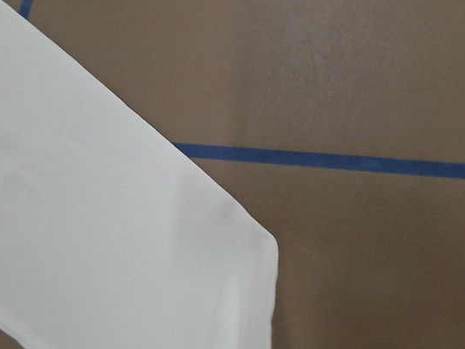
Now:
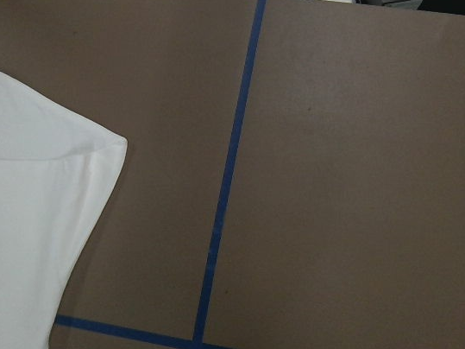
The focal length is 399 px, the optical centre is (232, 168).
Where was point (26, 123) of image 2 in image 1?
out of view
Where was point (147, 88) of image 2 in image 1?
out of view
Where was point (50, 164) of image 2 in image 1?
out of view
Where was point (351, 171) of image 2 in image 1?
out of view
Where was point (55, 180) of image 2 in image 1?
out of view
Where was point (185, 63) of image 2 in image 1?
out of view
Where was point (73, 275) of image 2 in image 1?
out of view
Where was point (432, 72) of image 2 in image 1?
out of view
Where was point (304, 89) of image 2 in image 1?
out of view
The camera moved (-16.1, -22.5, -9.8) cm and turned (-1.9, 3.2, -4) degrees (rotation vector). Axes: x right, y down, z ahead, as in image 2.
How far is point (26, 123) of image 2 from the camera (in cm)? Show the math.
In image 1: out of view, so can't triangulate
Estimated depth ~ 46.0 cm
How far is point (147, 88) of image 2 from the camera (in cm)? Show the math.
In image 1: out of view, so can't triangulate
Estimated depth ~ 46.0 cm
